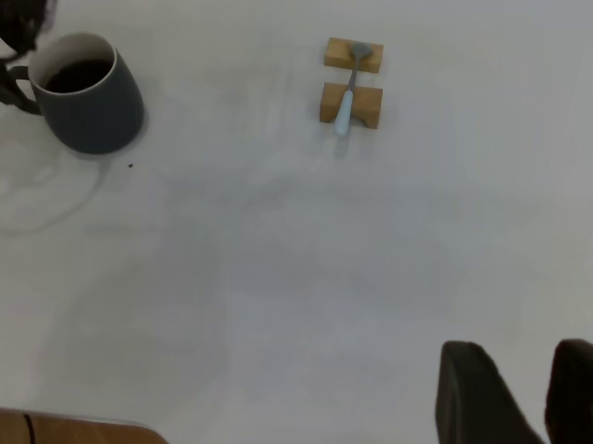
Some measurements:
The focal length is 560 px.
The distance from the camera to the spoon at (x=346, y=100) is 56.5 centimeters.
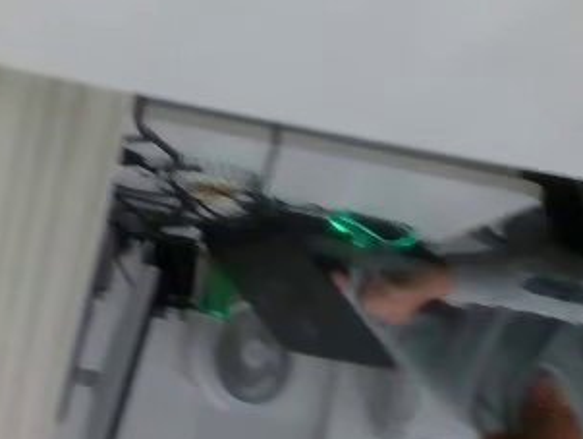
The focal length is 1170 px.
The distance from the camera to point (x=251, y=118) is 115.3 centimeters.
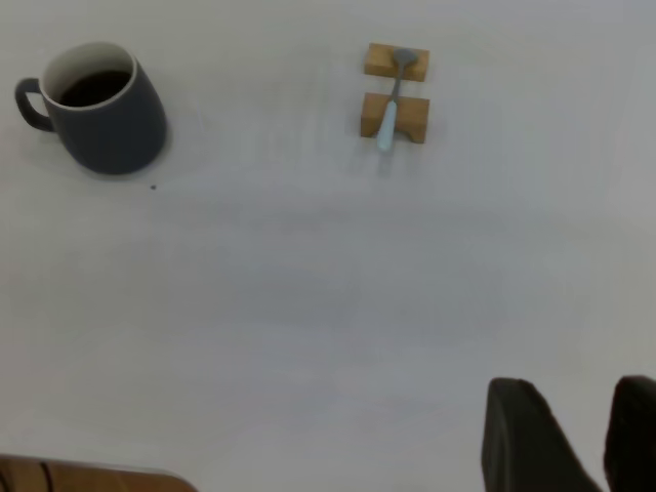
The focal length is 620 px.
The distance from the camera to point (x=535, y=161) is 56.9 centimeters.
